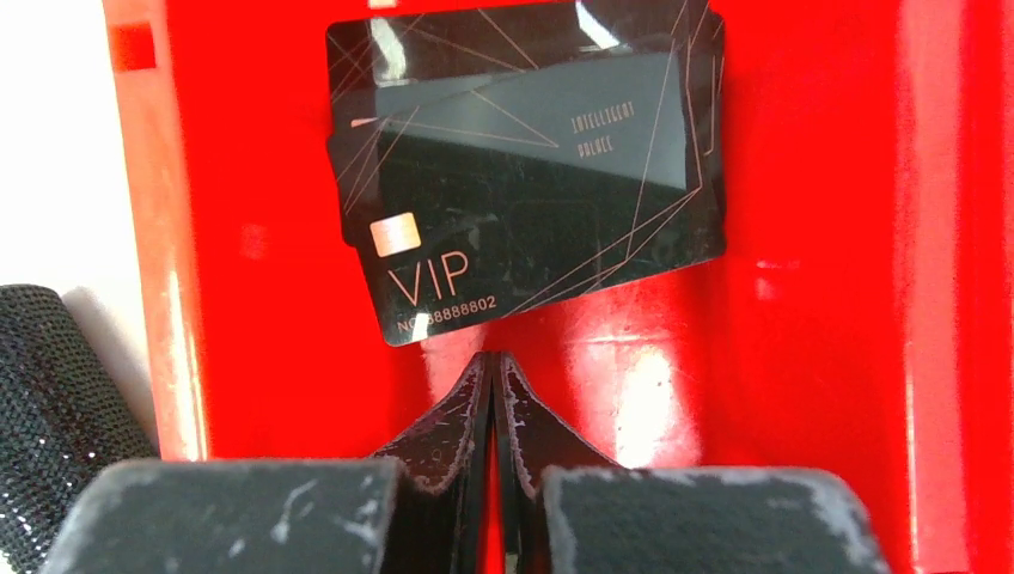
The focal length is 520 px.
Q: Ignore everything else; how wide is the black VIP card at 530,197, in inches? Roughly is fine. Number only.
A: 2
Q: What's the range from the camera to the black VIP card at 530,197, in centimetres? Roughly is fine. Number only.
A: 12
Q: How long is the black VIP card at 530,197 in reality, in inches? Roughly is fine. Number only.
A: 3
